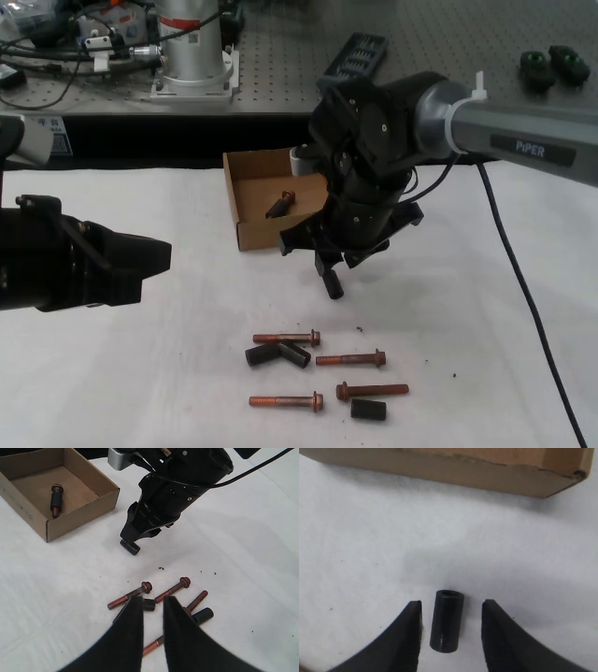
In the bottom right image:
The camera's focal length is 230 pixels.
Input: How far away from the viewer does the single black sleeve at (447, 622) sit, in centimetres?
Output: 14.1 centimetres
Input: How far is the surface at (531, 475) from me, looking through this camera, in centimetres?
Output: 10.2 centimetres
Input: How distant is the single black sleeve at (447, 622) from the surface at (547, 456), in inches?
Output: 4.6 inches
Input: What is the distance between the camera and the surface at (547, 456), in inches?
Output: 5.5 inches
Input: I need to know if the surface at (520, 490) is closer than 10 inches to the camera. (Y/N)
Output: Y
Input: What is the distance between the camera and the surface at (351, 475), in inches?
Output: 6.1 inches
